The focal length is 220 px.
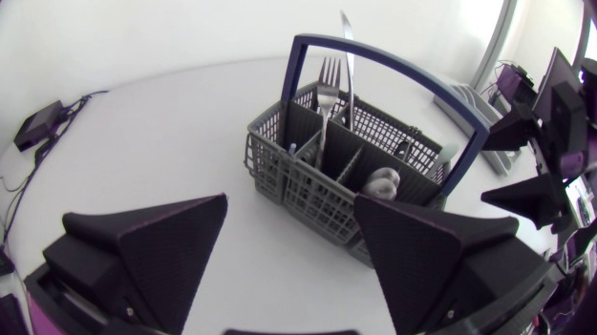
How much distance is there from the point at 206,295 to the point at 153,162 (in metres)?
0.238

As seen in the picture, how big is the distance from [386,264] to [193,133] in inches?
15.13

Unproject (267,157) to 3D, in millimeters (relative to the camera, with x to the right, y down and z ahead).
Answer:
(-33, -10, 233)

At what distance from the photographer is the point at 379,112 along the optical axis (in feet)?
0.898

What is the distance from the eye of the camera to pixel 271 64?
56.4cm

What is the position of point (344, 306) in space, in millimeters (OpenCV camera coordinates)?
(57, 172, 222)

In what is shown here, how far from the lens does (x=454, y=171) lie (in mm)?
179

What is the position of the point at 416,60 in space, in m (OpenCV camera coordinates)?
(0.554, -0.480, 0.802)

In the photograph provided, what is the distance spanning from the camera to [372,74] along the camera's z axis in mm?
602

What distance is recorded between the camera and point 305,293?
9.06 inches

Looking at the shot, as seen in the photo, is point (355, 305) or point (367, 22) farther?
point (367, 22)

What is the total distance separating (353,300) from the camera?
228 mm

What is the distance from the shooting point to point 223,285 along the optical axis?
0.728 ft

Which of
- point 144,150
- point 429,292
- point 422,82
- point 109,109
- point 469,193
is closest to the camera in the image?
point 429,292

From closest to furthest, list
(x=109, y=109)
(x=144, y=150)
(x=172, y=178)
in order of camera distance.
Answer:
(x=172, y=178), (x=144, y=150), (x=109, y=109)

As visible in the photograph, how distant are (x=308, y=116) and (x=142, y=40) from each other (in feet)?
1.713

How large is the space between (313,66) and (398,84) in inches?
10.85

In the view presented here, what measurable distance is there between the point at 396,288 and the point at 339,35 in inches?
28.65

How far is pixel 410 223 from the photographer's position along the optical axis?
2.52 inches

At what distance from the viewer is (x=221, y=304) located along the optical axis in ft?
0.678

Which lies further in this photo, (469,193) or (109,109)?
(109,109)

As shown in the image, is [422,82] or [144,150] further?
[144,150]

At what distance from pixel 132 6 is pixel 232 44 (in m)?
0.321
